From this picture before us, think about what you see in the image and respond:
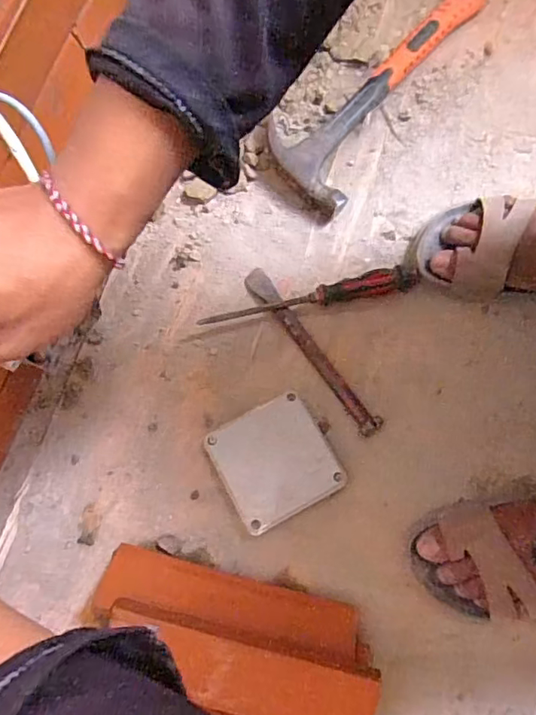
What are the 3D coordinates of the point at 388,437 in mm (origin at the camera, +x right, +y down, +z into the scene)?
(121, 80, 527)

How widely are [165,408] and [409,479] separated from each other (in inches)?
10.05

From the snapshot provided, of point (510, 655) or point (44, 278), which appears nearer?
point (44, 278)

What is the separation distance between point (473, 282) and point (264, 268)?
213 millimetres

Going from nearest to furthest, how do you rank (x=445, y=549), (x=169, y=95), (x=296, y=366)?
(x=169, y=95), (x=445, y=549), (x=296, y=366)

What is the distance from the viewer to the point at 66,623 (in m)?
0.497

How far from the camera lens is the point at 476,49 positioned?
1.968ft

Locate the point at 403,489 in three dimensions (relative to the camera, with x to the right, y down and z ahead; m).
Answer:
(0.134, 0.131, 0.522)

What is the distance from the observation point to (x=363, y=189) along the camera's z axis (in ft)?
1.879

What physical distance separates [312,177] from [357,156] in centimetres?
6.2

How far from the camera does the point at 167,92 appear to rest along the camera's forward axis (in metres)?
0.209

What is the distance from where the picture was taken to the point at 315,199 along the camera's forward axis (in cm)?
56.3

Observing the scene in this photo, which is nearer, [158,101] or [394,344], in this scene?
[158,101]

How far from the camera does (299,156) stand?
551 mm

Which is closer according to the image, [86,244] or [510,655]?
[86,244]

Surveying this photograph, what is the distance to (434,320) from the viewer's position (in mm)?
558

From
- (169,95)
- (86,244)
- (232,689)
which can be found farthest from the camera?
(232,689)

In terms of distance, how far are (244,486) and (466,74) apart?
0.515 meters

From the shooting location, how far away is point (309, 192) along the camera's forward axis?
0.552 m

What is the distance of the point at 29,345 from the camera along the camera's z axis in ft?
0.793

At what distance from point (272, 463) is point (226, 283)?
195 mm

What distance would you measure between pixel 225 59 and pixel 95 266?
10.3 cm

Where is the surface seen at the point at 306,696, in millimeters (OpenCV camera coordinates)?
(32, 277, 432)
